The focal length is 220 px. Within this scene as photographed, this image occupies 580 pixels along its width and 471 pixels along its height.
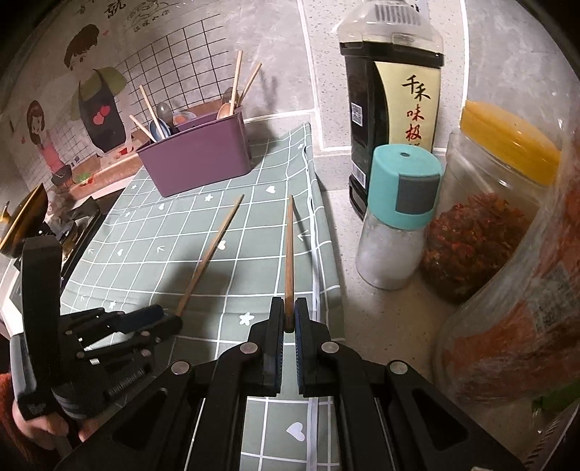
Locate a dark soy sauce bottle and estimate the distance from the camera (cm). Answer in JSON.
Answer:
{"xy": [393, 101], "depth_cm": 12.9}

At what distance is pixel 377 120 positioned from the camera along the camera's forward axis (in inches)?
5.78

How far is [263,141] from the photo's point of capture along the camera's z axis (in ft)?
1.384

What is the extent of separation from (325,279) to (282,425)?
5.01 inches

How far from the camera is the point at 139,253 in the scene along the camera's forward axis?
0.896 ft

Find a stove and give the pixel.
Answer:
(83, 228)

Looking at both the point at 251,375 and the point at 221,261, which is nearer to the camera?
the point at 251,375

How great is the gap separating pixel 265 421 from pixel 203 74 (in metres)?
0.531

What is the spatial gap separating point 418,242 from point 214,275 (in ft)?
0.643

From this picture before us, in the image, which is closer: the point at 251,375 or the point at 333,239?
the point at 251,375

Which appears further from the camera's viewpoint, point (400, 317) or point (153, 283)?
point (153, 283)

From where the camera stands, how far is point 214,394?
0.053 metres

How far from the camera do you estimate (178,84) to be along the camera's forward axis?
0.331 m

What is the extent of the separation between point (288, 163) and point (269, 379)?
1.062 ft

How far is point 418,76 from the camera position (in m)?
0.111

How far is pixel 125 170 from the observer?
477 mm

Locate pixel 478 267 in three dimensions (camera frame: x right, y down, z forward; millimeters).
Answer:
(150, 17, 130)

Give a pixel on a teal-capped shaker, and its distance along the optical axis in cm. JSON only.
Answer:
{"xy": [397, 217], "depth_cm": 12.8}

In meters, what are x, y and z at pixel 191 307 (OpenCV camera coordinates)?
(-0.100, 0.062, 0.204)

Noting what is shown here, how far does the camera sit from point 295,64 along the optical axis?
0.313 m
